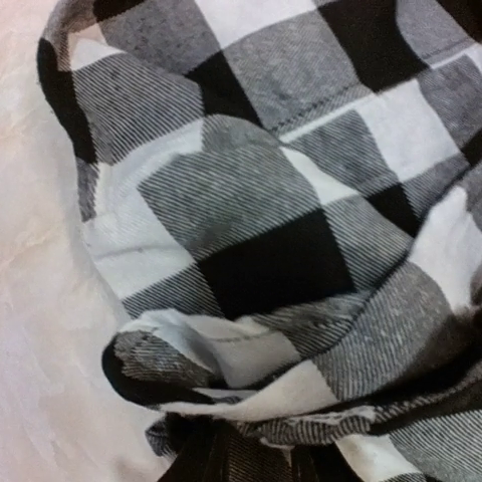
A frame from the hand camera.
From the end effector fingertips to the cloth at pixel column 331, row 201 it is 6.5cm.
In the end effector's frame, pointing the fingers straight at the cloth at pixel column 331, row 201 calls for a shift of 1.9cm right and 5.8cm up.
